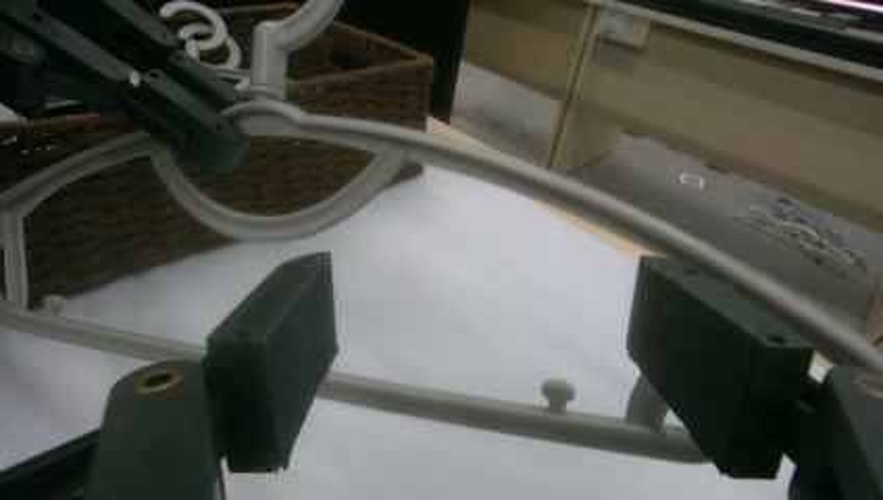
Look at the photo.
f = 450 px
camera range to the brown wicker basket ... 299 millimetres
